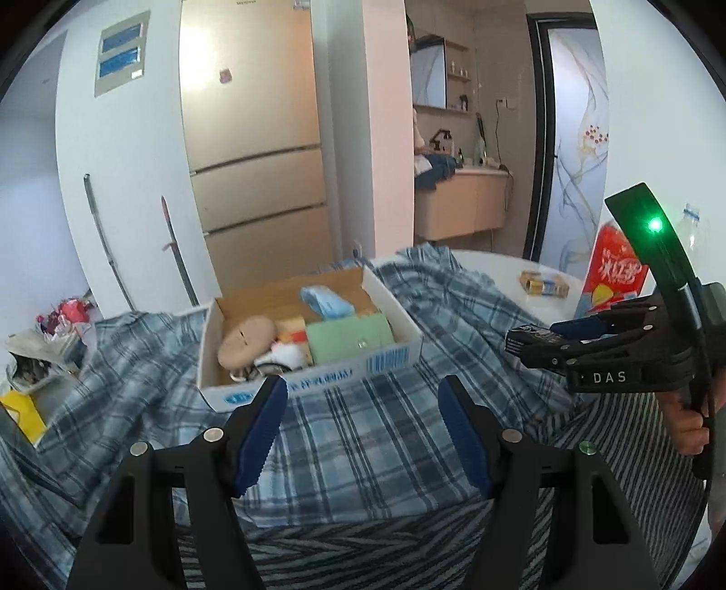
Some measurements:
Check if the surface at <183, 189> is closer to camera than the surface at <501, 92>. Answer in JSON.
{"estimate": true}
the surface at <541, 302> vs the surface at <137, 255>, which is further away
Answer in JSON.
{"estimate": "surface at <137, 255>"}
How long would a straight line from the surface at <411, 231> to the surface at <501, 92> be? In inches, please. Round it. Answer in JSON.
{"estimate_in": 55}
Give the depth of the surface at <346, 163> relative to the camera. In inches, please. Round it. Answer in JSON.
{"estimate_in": 54}
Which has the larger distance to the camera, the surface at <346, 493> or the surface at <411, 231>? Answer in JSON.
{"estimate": "surface at <411, 231>"}
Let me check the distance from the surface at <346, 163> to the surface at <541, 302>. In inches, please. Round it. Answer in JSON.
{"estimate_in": 52}
